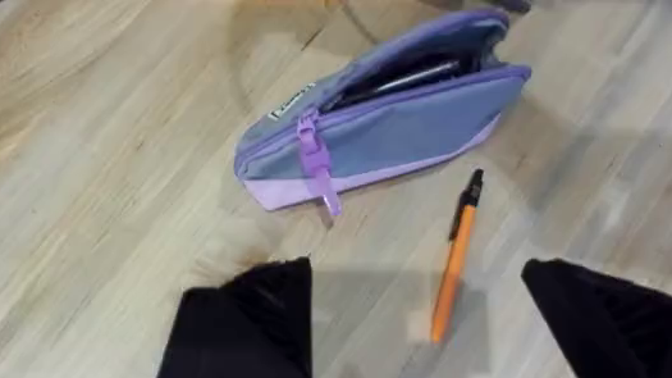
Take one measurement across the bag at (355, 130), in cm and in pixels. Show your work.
Actual span ≈ 22.0 cm
Edges: (244, 185), (498, 60)
Span in pixels = √((498 − 244)² + (185 − 60)²) = 283 px
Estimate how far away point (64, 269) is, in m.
0.379
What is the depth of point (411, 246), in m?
0.385
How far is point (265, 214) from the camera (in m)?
0.388
